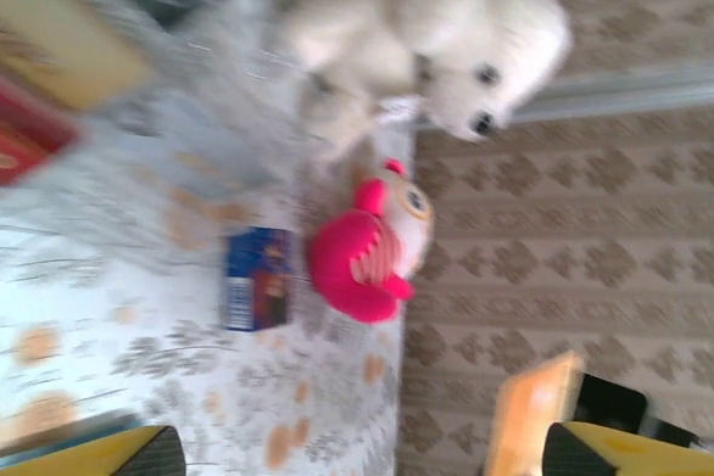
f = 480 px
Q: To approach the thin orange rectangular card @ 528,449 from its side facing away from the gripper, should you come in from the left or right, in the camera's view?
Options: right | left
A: right
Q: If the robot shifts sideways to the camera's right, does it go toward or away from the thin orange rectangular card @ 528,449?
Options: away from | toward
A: toward
